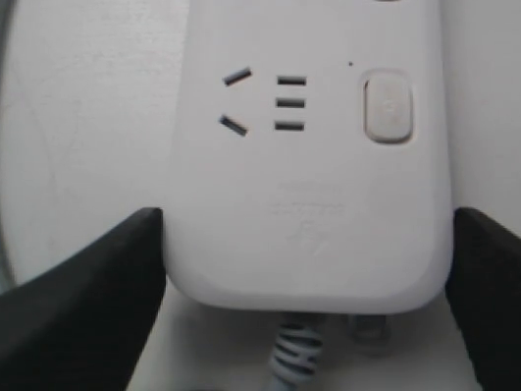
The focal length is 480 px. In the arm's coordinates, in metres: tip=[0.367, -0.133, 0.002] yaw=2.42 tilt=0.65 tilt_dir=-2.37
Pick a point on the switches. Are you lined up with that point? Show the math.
Switches: at (387, 106)
Going straight down, the gripper lands at: (312, 262)
Offset right in the image ≈ 0.019 m
Offset up in the image ≈ 0.038 m
Image right, in the arm's axes = (cos(yaw), sin(yaw)) = (cos(2.42), sin(2.42)) = (-0.751, 0.661)
Image up, in the arm's axes = (-sin(yaw), cos(yaw)) = (-0.661, -0.751)
Move = offset right × image right + offset up × image up = 0.019 × (-0.751, 0.661) + 0.038 × (-0.661, -0.751) = (-0.039, -0.016) m
Goal = tip + move = (0.367, -0.133) + (-0.039, -0.016) = (0.328, -0.149) m
Length of the move = √((-0.039)² + (-0.016)²) = 0.042 m
Lined up (within 0.02 m)? 0.042 ≥ 0.02, so no
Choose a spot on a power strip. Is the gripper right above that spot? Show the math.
Power strip: at (307, 165)
Going straight down, the gripper lands at: (312, 262)
Offset right in the image ≈ -0.001 m
Offset up in the image ≈ 0.022 m
Image right, in the arm's axes = (cos(yaw), sin(yaw)) = (cos(2.42), sin(2.42)) = (-0.751, 0.661)
Image up, in the arm's axes = (-sin(yaw), cos(yaw)) = (-0.661, -0.751)
Move = offset right × image right + offset up × image up = -0.001 × (-0.751, 0.661) + 0.022 × (-0.661, -0.751) = (-0.014, -0.017) m
Goal = tip + move = (0.367, -0.133) + (-0.014, -0.017) = (0.353, -0.150) m
Length of the move = √((-0.014)² + (-0.017)²) = 0.022 m
Lined up (within 0.02 m)? 0.022 ≥ 0.02, so no
